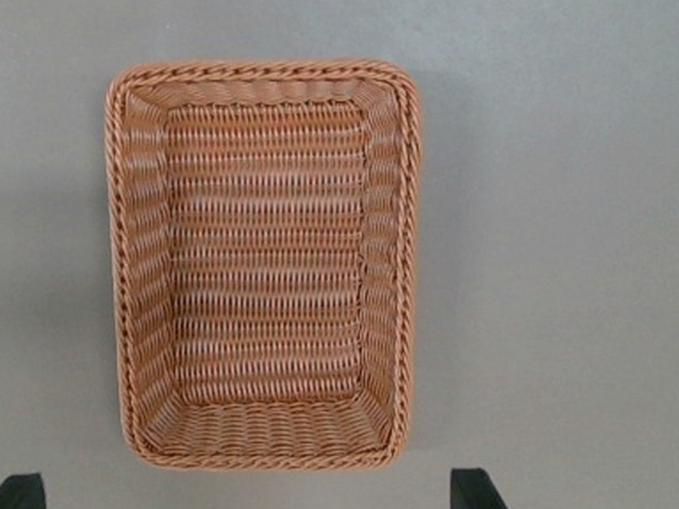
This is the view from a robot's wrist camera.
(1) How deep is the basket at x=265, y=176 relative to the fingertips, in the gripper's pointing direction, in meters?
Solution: around 0.443 meters
